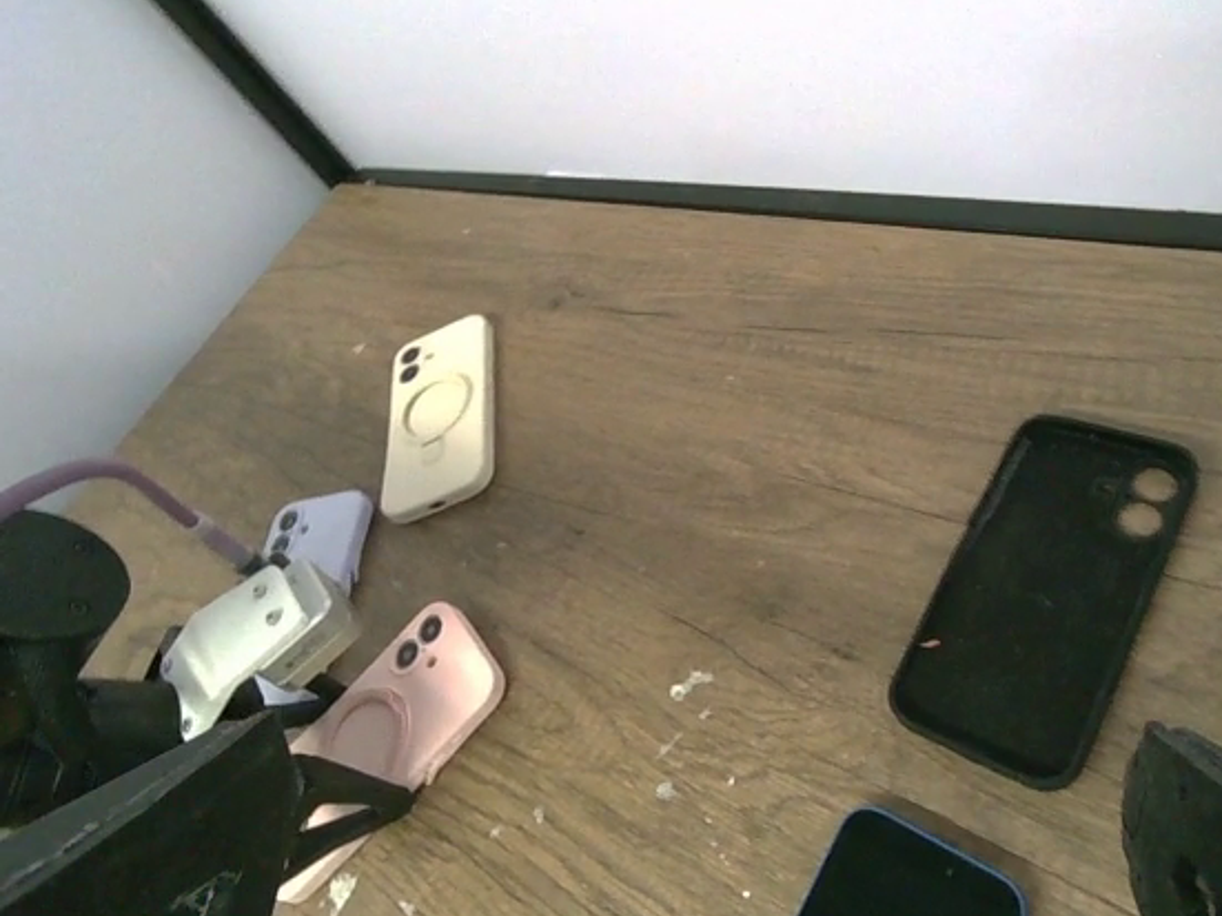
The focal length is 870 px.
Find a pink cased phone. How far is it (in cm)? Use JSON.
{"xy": [435, 682], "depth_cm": 43.8}
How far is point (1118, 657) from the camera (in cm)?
32.3
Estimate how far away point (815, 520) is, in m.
0.416
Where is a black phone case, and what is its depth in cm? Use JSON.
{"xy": [1016, 653], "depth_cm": 34.0}
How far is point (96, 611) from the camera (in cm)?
28.7
